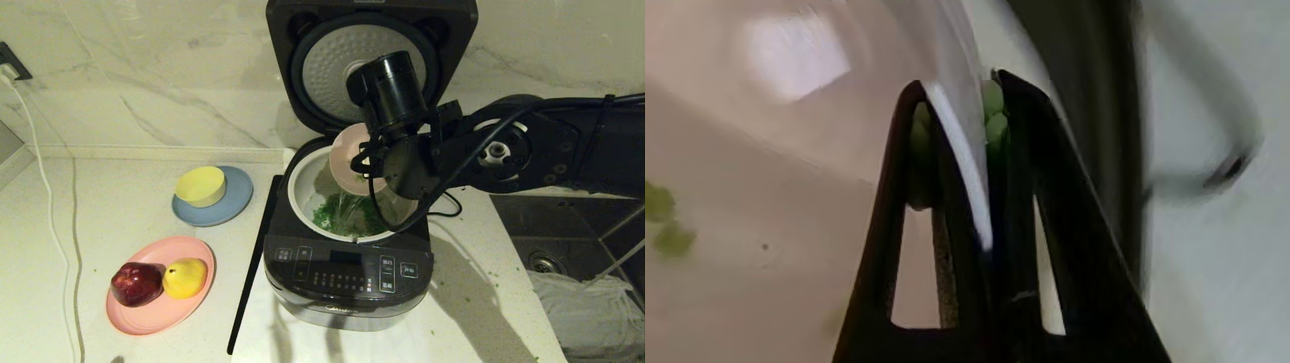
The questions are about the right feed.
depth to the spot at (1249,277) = 41 cm
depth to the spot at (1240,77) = 43 cm
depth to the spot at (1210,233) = 41 cm
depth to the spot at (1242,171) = 42 cm
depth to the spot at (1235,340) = 41 cm
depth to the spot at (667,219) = 19 cm
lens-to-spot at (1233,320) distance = 41 cm
